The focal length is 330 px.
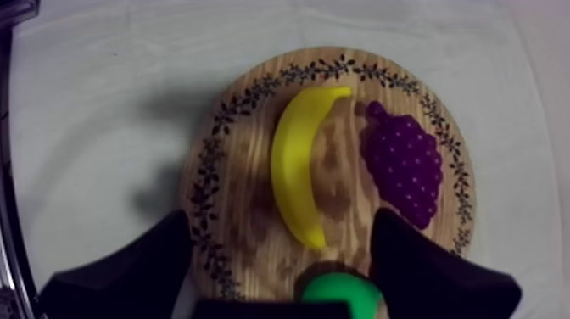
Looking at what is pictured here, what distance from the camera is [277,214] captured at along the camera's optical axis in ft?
0.934

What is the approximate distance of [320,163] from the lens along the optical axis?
300 millimetres

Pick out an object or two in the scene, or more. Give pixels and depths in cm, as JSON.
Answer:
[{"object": "wooden board", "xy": [230, 144], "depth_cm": 27.4}, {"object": "banana", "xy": [297, 165], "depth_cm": 26.4}]

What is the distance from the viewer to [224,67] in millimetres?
285

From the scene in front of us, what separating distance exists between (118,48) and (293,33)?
16.9 centimetres

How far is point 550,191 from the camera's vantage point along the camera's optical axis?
0.390 m

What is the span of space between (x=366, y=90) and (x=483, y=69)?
0.193m

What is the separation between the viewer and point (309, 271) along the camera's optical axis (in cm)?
28.4

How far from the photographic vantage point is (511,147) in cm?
36.9

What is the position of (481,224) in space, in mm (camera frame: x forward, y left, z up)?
(344, -224, -76)

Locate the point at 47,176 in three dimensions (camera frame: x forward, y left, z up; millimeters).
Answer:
(234, 221, -14)

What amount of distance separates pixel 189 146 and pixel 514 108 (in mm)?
413

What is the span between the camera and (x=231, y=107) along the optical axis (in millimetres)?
277

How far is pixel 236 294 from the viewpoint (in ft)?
0.859

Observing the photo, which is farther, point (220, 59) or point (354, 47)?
point (354, 47)

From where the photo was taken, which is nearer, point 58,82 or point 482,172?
point 58,82

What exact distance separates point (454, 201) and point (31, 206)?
0.420 meters

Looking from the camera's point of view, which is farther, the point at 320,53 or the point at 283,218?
the point at 320,53
